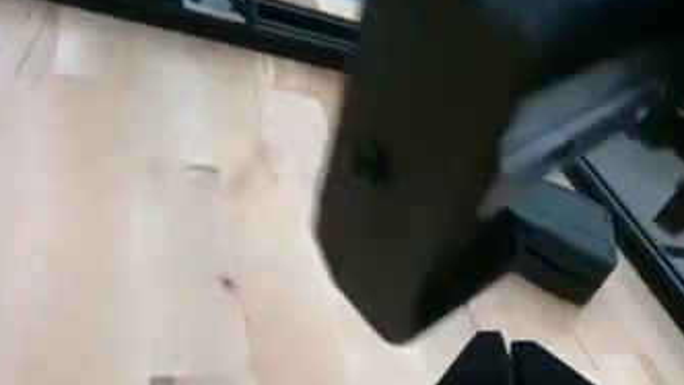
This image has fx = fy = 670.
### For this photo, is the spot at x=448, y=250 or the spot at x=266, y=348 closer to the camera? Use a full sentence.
Between the spot at x=266, y=348 and the spot at x=448, y=250, the nearer to the camera turns out to be the spot at x=448, y=250.

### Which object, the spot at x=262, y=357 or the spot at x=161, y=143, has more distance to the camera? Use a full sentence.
In terms of distance to the camera, between the spot at x=262, y=357 and the spot at x=161, y=143 the larger belongs to the spot at x=161, y=143.

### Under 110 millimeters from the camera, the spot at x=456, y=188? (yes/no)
yes

